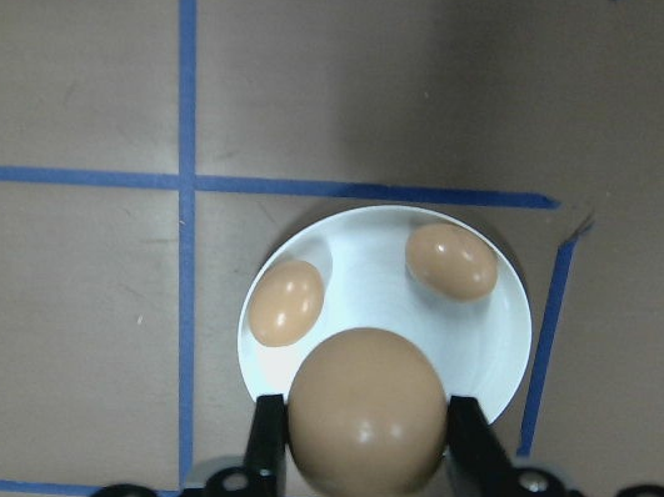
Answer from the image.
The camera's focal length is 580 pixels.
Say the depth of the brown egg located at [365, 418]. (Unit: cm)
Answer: 13.8 cm.
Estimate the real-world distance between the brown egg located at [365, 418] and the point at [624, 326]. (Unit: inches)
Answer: 11.0 in.
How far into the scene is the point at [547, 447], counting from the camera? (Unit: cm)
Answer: 38.4 cm.
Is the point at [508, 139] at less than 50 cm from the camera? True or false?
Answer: True.
